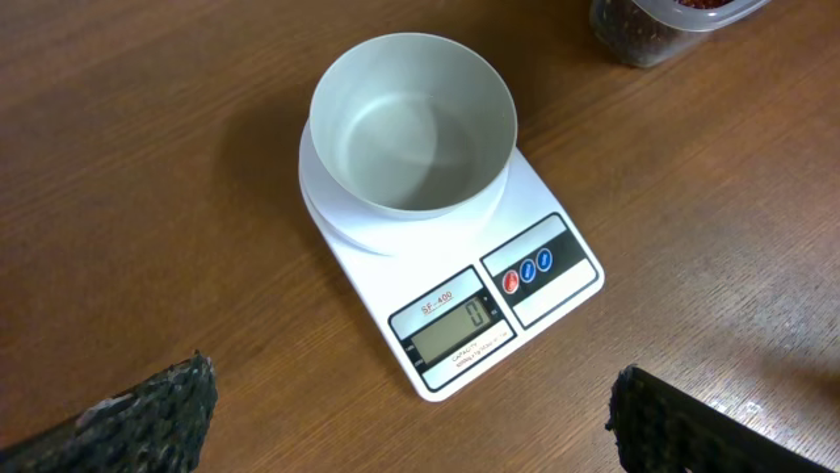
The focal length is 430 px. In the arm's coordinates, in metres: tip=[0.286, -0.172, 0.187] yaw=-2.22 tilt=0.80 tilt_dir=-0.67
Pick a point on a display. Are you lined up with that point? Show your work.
Display: at (462, 322)
Spot straight below the gripper: (408, 389)
Gap right in the picture ~ 0.034 m
Gap up in the picture ~ 0.042 m
Picture right, in the arm's axes = (cos(yaw), sin(yaw)) = (cos(-2.22), sin(-2.22)) = (-0.605, -0.797)
Picture up, in the arm's axes = (-sin(yaw), cos(yaw)) = (0.797, -0.605)
Move = gap right * picture right + gap up * picture up = 0.034 * (-0.605, -0.797) + 0.042 * (0.797, -0.605) = (0.013, -0.053) m
New position = tip + move = (0.286, -0.172) + (0.013, -0.053) = (0.299, -0.225) m
Distance to move = sqrt(0.013**2 + (-0.053)**2) = 0.055 m
Lined up (within 0.02 m)? 0.055 >= 0.02, so no
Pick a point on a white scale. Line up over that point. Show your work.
White scale: at (470, 276)
Spot straight below the gripper: (408, 389)
Gap right in the picture ~ 0.040 m
Gap up in the picture ~ 0.072 m
Picture right, in the arm's axes = (cos(yaw), sin(yaw)) = (cos(-2.22), sin(-2.22)) = (-0.605, -0.797)
Picture up, in the arm's axes = (-sin(yaw), cos(yaw)) = (0.797, -0.605)
Move = gap right * picture right + gap up * picture up = 0.040 * (-0.605, -0.797) + 0.072 * (0.797, -0.605) = (0.033, -0.075) m
New position = tip + move = (0.286, -0.172) + (0.033, -0.075) = (0.319, -0.247) m
Distance to move = sqrt(0.033**2 + (-0.075)**2) = 0.082 m
Lined up to begin with (within 0.02 m)? 0.082 >= 0.02, so no
